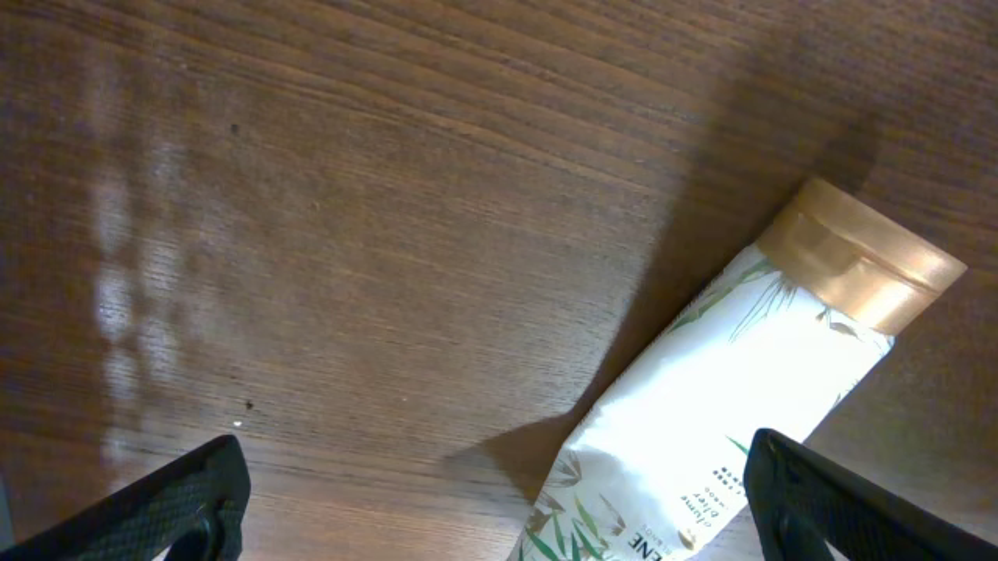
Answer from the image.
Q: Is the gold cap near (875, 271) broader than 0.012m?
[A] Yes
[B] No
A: [A] Yes
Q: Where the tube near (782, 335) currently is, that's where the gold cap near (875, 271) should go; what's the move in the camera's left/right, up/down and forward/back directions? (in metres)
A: left by 0.02m, down by 0.02m, forward by 0.01m
